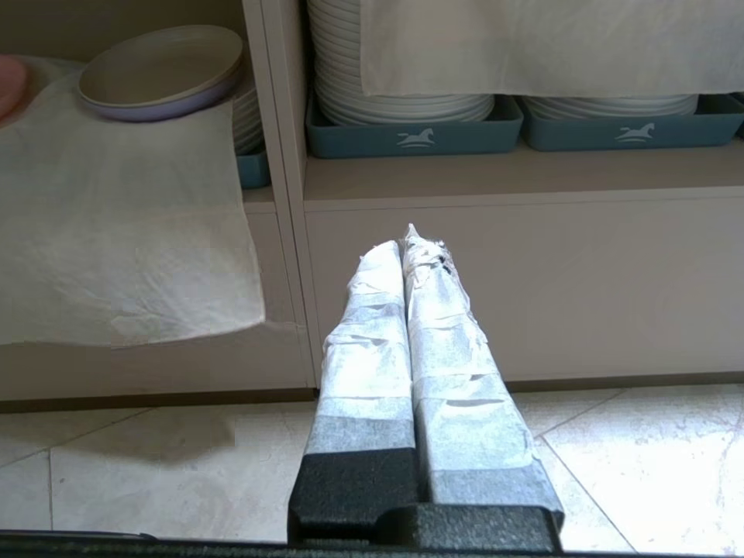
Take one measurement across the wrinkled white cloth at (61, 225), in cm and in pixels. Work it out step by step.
True size ≈ 32.5 cm
Endpoints: (59, 78), (63, 342)
Apparent size = sqrt((63 - 59)^2 + (342 - 78)^2) = 264 px
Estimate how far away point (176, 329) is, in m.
0.612
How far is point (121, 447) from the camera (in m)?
0.778
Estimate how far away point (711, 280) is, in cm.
63.9
